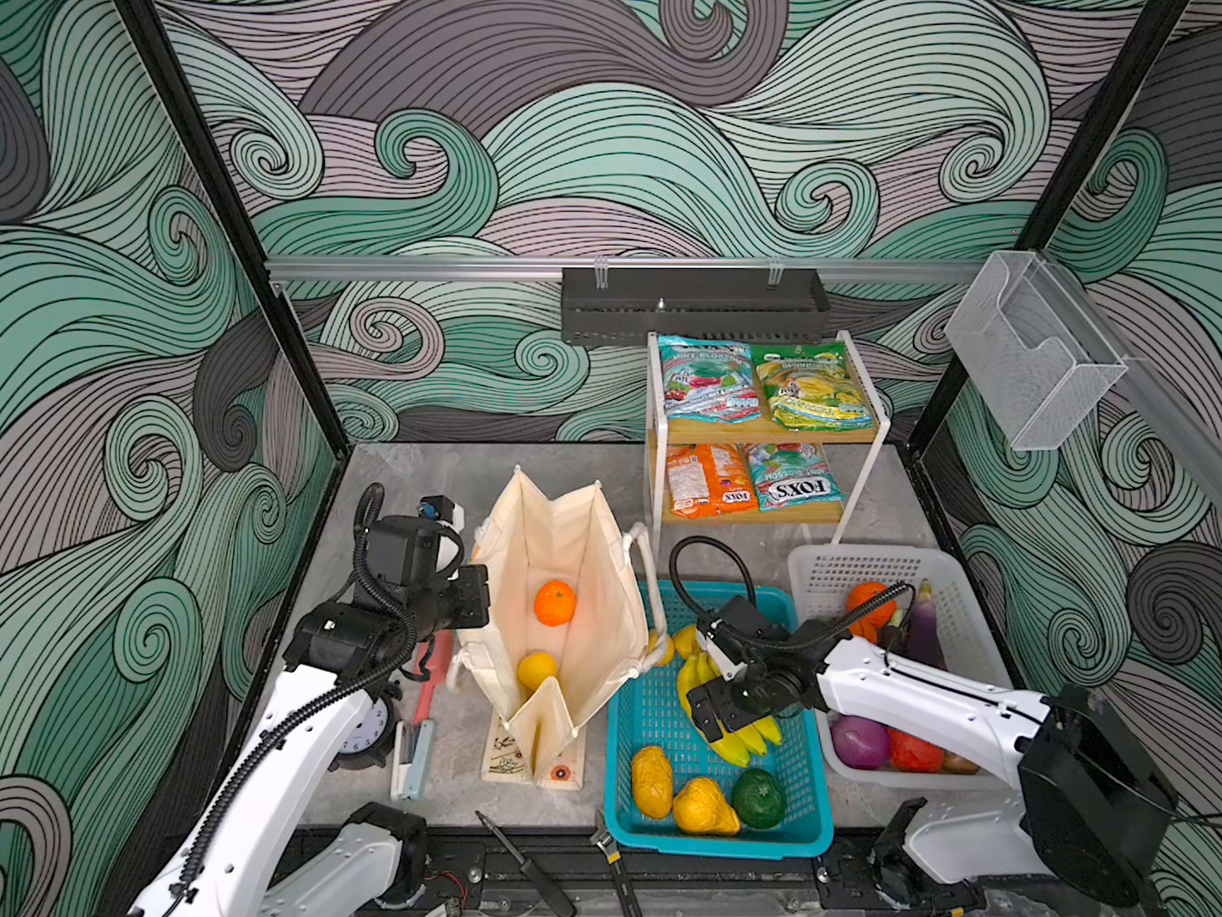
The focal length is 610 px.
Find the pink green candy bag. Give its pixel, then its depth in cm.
(714, 381), 79.6 cm
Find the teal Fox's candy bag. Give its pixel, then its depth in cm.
(775, 465), 94.7 cm
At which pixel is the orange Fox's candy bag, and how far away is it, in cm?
(705, 479), 93.5 cm
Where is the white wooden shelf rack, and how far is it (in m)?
(736, 433), 0.789 m
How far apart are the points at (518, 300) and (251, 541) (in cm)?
58.8
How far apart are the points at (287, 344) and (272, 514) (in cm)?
29.6
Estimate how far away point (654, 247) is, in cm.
95.8
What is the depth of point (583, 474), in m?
1.185
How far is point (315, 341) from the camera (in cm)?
109.0
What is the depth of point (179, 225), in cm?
80.5
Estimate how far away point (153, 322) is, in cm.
76.4
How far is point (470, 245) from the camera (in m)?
0.953
